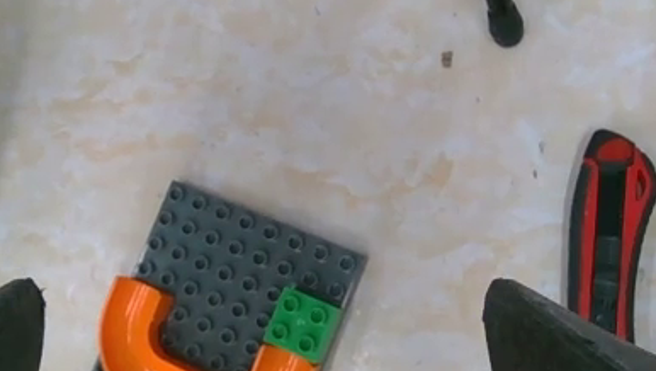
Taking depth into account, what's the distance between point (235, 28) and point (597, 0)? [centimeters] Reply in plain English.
The distance from point (235, 28) to point (597, 0) is 21.6 cm.

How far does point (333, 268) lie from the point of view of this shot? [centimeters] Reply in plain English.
The range from the camera to point (333, 268) is 41.6 cm.

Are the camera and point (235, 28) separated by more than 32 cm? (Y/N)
Y.

